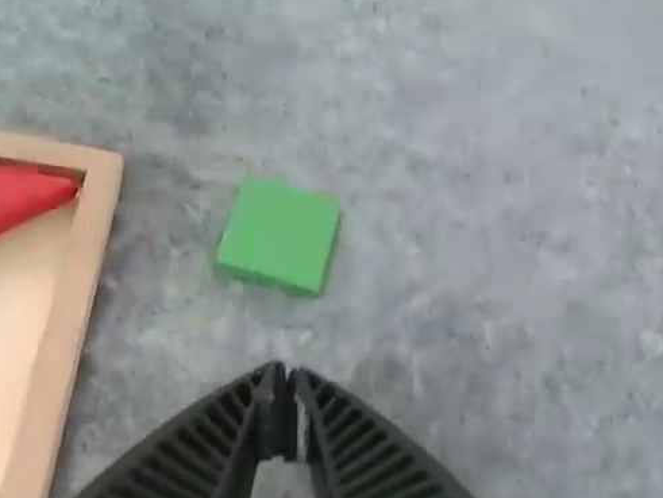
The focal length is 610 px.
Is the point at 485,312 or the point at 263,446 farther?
the point at 485,312

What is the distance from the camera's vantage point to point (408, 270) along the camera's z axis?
0.728 feet

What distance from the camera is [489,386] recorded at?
0.21 meters

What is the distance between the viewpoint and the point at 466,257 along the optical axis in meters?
0.23

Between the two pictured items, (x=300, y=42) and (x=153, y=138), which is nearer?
(x=153, y=138)

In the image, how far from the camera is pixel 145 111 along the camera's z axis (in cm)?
22.6

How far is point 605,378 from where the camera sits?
0.22 metres

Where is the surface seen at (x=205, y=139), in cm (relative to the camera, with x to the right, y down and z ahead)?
(-4.6, -4.0, 22.7)

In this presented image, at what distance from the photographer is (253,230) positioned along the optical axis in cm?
20.4

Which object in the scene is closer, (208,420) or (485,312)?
(208,420)

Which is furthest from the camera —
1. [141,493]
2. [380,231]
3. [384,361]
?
[380,231]

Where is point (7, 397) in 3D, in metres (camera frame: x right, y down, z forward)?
(-0.088, 0.041, 0.165)

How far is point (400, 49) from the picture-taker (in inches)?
11.04

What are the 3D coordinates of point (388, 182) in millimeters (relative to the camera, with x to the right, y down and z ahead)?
(22, -26, 239)

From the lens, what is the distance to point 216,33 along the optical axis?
255 mm

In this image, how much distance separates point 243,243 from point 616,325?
0.481 feet

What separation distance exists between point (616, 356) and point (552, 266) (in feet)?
0.13

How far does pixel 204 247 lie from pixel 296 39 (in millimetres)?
111

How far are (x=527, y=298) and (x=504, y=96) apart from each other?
0.340ft

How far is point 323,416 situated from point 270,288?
98 mm

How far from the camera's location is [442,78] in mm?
278

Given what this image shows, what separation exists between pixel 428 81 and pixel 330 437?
0.20 meters

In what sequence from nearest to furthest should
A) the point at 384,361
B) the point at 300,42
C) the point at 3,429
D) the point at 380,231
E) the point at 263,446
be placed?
the point at 263,446 < the point at 3,429 < the point at 384,361 < the point at 380,231 < the point at 300,42
